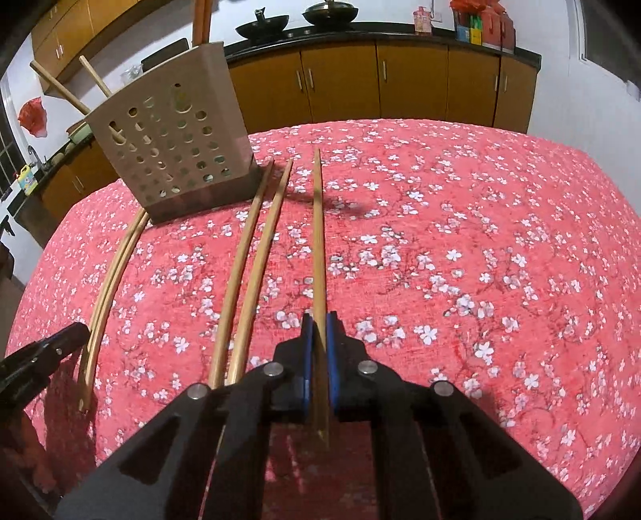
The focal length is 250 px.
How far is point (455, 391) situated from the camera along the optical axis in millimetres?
62

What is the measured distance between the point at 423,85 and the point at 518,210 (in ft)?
4.23

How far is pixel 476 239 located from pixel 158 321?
233 mm

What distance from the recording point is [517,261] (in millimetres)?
133

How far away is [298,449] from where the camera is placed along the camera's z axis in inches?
3.56

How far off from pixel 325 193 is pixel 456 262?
11.7 cm

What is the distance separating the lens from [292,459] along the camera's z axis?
8.7 cm

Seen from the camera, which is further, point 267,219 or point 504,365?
point 267,219

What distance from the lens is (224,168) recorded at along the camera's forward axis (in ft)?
0.61

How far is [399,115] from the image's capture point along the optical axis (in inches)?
45.43

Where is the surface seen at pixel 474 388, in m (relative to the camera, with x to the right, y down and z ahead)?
(0.078, 0.064, 0.094)

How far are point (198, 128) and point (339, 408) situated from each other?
198mm

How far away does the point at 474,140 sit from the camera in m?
0.25

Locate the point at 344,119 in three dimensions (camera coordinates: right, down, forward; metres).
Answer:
(0.134, -0.770, 1.174)

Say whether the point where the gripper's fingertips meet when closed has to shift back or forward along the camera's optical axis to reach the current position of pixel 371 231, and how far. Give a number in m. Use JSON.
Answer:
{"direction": "forward", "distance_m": 0.038}

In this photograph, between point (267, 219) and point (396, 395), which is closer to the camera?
point (396, 395)

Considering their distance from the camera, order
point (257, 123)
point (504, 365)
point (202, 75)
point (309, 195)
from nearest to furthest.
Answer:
point (504, 365) < point (202, 75) < point (309, 195) < point (257, 123)

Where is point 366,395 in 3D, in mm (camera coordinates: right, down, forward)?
(15, 43, 69)

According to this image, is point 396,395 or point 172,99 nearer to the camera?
point 396,395

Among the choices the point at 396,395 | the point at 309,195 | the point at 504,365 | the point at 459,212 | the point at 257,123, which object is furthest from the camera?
the point at 257,123

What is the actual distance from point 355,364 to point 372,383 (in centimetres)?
1.2

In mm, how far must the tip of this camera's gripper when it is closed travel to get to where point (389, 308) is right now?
39

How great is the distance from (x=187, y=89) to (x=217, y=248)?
125 millimetres

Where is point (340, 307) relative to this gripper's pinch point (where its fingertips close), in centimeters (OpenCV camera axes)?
(1.1, -1.1, 0.6)

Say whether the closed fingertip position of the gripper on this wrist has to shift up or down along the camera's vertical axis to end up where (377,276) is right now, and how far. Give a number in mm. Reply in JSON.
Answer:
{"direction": "up", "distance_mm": 27}

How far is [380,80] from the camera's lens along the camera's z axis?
3.249 ft

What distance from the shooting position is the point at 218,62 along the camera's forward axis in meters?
0.13
